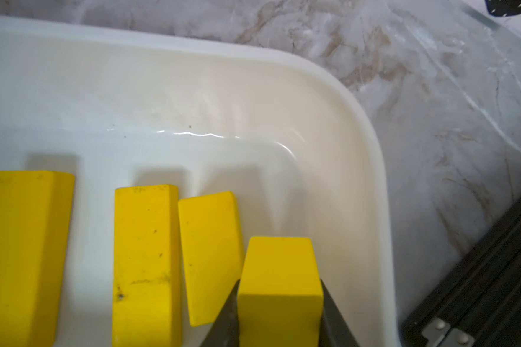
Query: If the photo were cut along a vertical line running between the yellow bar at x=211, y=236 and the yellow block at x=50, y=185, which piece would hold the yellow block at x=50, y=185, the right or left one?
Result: Left
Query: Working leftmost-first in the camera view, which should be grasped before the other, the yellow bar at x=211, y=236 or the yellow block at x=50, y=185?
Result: The yellow block
